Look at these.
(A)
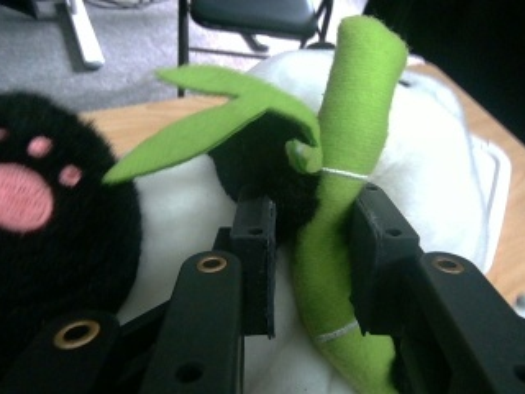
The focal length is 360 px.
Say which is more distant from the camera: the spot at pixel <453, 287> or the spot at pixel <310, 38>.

the spot at pixel <310, 38>

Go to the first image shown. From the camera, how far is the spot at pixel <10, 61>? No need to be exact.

136 centimetres

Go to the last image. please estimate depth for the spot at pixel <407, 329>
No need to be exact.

7 centimetres

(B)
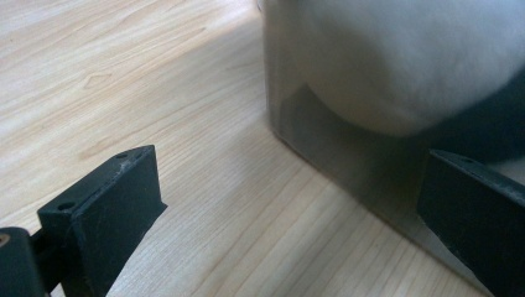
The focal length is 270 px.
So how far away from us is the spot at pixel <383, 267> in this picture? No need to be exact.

13 centimetres

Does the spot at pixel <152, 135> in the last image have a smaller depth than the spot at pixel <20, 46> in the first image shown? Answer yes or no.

yes

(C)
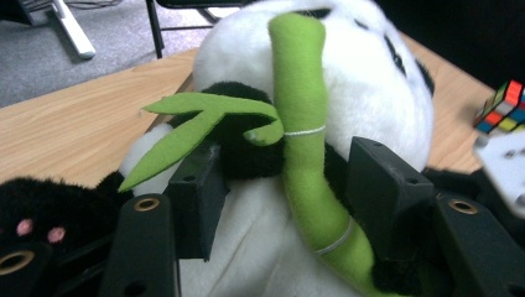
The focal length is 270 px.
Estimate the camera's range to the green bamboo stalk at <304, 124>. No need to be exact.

11 centimetres

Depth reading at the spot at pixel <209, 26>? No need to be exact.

152 centimetres

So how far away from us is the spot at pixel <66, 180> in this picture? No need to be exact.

28 centimetres

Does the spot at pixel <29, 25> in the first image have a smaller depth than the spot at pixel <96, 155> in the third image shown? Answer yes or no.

no

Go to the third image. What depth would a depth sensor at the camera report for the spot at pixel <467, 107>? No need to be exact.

42 centimetres

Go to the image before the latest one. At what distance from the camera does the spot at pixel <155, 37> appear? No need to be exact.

23 centimetres

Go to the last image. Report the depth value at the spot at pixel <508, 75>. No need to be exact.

97 centimetres

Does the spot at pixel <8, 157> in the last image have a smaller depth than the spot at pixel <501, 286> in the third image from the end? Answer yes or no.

yes

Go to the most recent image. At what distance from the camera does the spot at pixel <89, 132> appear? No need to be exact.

31 centimetres

